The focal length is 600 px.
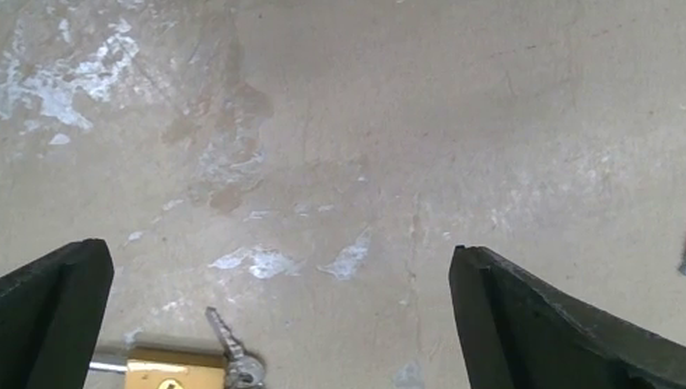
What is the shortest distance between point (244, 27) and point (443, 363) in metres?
0.186

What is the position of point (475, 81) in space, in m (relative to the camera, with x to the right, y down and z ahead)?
(0.057, -0.049, 0.261)

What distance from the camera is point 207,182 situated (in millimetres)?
263

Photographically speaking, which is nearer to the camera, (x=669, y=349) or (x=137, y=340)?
(x=669, y=349)

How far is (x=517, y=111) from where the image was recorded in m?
0.267

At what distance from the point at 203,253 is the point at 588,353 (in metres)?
0.213

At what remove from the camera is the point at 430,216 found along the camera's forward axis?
0.278m

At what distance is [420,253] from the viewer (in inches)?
11.17

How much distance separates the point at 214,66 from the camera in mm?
247

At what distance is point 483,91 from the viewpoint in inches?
10.33

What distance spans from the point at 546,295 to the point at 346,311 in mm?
189

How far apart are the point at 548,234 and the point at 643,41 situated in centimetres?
9.5

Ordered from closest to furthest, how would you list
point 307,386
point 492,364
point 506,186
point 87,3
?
point 492,364, point 87,3, point 506,186, point 307,386

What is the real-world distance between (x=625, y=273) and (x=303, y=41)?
18.9cm

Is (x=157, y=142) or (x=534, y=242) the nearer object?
(x=157, y=142)

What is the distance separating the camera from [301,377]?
0.299 metres

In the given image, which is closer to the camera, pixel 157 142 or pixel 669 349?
pixel 669 349

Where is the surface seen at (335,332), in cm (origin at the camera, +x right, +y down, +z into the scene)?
(-0.4, 6.5, 29.3)

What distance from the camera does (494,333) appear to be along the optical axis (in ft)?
0.388

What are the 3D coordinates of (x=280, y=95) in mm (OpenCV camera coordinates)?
(-27, -42, 254)

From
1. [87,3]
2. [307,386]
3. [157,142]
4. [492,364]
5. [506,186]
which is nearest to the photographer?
[492,364]

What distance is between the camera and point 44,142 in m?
0.250

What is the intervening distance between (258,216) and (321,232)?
0.097ft
